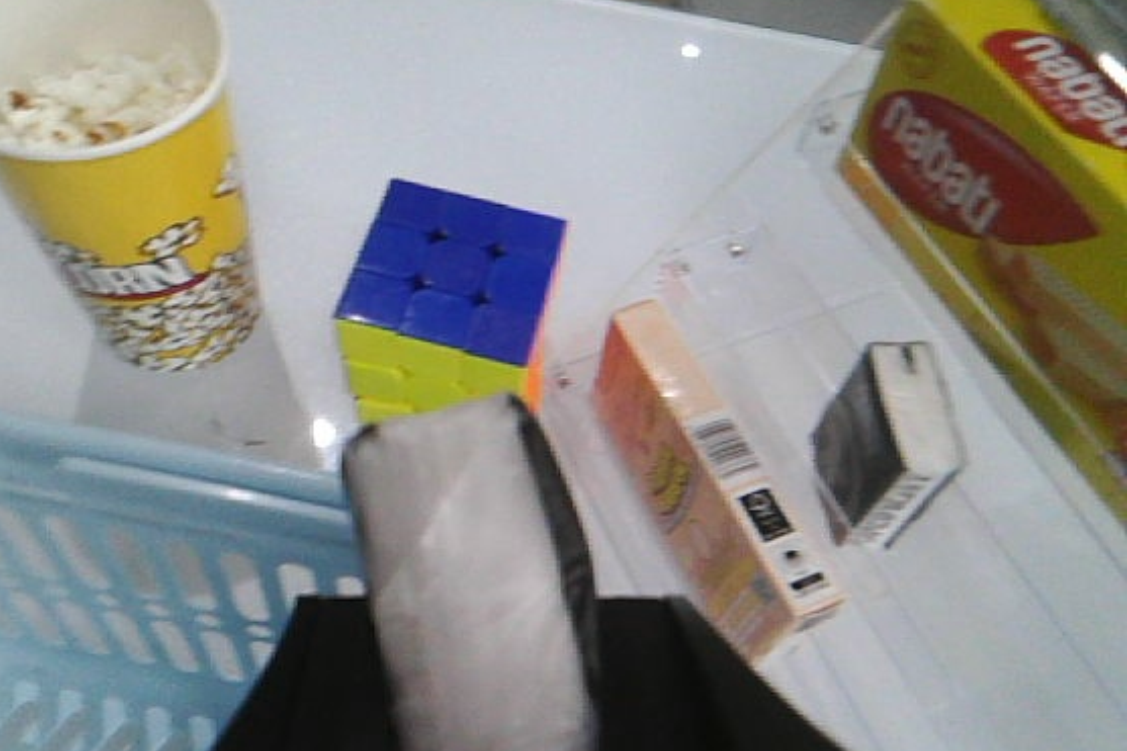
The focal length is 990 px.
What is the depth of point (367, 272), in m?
0.45
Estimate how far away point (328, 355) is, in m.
0.53
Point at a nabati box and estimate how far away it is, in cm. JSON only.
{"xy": [1006, 167], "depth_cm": 33.4}
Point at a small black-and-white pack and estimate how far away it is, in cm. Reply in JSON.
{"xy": [885, 446], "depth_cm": 36.1}
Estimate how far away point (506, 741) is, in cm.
9.1
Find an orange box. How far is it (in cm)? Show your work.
Pixel: (713, 468)
Edge pixels: (607, 335), (789, 634)
Apparent size = sqrt((789 - 607)^2 + (634 - 335)^2) = 350 px
Physical size ≈ 15.5 cm
Depth = focal length * physical size / apparent size = 990 * 15.5 / 350 = 43.8 cm
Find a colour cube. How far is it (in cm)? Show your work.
Pixel: (442, 296)
Edge pixels: (342, 294), (541, 327)
Apparent size = sqrt((541 - 342)^2 + (327 - 294)^2) = 202 px
Physical size ≈ 9.0 cm
Depth = focal length * physical size / apparent size = 990 * 9.0 / 202 = 44.1 cm
